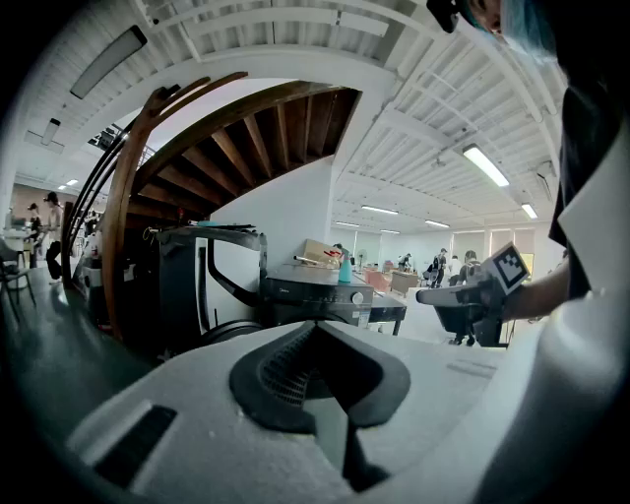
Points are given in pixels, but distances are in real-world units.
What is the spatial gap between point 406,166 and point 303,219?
6.797 feet

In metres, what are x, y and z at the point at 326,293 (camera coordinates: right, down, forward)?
(0.062, 0.230, 0.748)

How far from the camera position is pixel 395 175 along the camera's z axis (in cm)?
262.5

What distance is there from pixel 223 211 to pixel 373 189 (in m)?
3.250

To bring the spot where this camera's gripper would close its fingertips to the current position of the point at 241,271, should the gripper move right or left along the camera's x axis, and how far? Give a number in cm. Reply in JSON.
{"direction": "left", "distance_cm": 45.5}

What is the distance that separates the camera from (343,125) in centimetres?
153.2

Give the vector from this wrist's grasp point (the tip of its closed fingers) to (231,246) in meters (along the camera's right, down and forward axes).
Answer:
(-0.499, -0.069, 0.713)

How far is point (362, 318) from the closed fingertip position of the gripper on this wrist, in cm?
79.5

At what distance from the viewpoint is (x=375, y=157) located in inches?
86.71

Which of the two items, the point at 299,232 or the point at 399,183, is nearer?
the point at 299,232

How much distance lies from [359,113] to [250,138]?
1094mm

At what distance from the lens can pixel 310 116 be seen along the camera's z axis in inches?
51.23

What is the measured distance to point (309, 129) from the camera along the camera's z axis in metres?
1.506

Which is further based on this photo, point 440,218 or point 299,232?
point 440,218

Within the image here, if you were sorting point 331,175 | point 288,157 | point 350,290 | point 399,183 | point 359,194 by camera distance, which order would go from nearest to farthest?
1. point 350,290
2. point 288,157
3. point 331,175
4. point 399,183
5. point 359,194

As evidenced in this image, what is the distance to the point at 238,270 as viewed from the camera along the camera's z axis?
847 millimetres

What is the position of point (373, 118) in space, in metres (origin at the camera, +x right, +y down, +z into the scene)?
(0.613, -1.355, 1.189)

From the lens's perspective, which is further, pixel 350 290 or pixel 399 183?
pixel 399 183

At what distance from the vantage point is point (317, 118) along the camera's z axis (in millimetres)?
1317

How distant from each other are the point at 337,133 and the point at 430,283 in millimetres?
5646

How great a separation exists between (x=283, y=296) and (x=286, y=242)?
1468 mm

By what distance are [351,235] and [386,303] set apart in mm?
5213

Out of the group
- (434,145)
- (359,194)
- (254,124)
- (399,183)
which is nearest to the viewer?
(254,124)

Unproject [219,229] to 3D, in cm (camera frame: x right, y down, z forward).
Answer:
(-60.0, -12.3, 84.4)

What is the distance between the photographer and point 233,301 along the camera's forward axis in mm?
830

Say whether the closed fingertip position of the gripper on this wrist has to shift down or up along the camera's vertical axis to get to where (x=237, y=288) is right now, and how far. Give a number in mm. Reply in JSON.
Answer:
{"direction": "down", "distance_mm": 191}

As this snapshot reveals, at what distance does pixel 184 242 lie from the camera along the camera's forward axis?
0.715 meters
